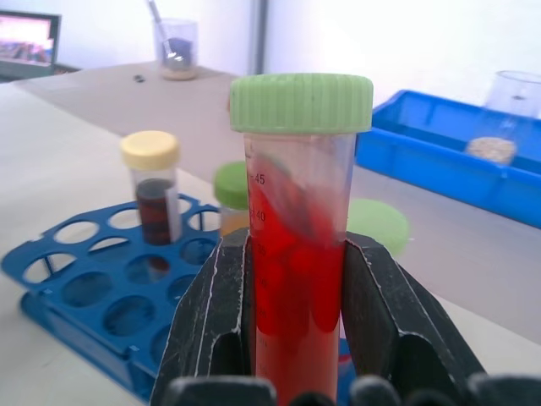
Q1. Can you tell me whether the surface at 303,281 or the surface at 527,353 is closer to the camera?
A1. the surface at 303,281

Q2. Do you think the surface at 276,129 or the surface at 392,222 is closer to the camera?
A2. the surface at 276,129

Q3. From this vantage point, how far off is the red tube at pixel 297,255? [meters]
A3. approx. 0.078 m

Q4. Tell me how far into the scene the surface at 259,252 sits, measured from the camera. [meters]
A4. approx. 0.083 m

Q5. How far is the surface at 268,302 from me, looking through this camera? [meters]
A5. approx. 0.085 m

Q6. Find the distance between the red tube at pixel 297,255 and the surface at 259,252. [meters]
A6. approx. 0.010 m

